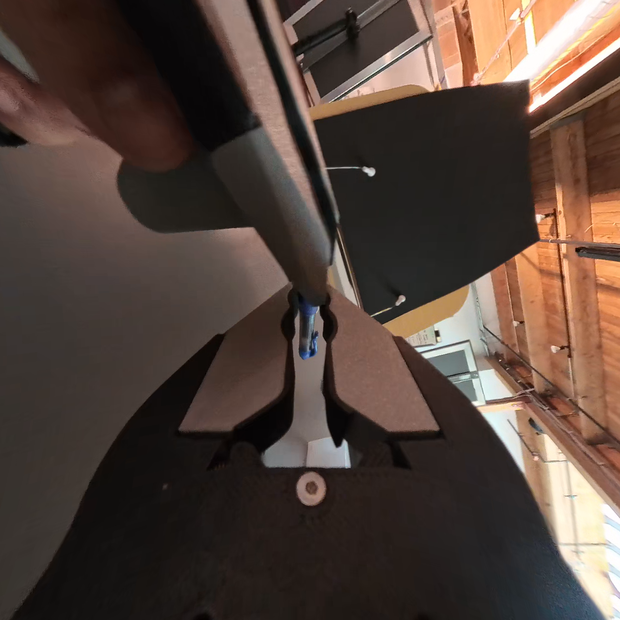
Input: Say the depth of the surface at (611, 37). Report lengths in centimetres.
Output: 236.2 centimetres
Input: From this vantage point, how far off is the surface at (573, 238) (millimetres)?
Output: 3325 millimetres
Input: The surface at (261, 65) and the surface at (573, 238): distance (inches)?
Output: 187.8 inches
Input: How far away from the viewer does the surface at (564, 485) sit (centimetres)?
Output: 486.4 centimetres
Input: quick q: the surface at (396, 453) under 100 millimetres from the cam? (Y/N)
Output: Y
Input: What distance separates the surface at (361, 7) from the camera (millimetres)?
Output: 635 millimetres
